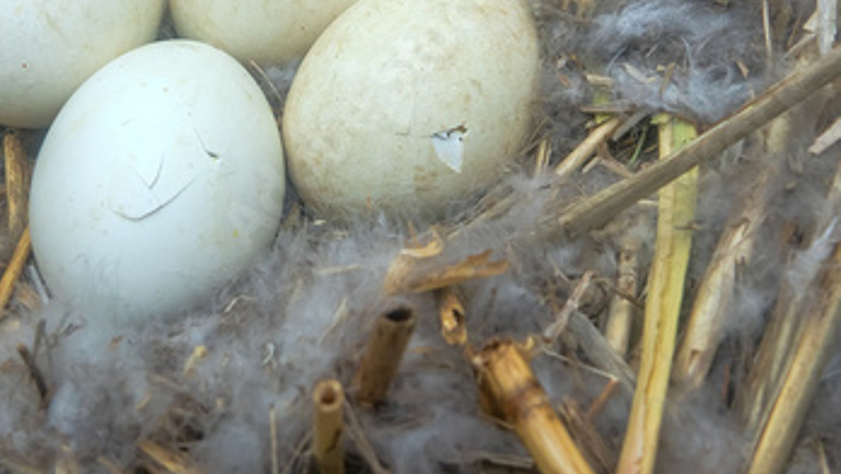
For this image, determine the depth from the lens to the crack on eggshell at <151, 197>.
52.1 cm

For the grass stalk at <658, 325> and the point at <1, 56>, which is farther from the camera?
the point at <1, 56>

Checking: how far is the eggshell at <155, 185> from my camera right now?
52.2 cm

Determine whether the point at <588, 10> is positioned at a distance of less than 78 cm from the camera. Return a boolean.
true

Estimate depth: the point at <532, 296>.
49.5 cm

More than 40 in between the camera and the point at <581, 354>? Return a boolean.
false

